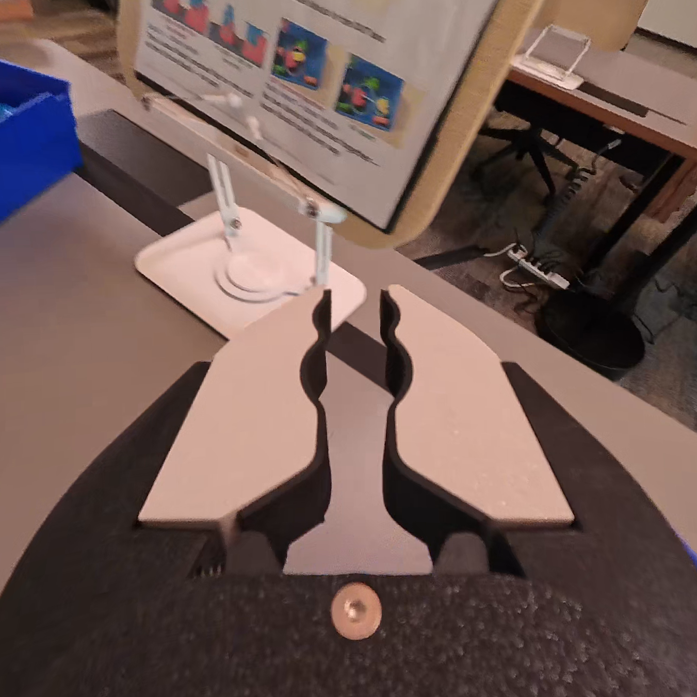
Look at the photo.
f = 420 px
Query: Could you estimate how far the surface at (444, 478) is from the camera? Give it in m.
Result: 0.071 meters.
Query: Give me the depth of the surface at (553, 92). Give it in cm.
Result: 119.1 centimeters.
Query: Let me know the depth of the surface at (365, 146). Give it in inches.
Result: 10.9 inches.
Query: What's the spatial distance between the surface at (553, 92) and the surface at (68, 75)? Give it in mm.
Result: 1250 millimeters.
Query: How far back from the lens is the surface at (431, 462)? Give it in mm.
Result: 73 millimeters.
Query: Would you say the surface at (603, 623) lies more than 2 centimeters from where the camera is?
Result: Yes.
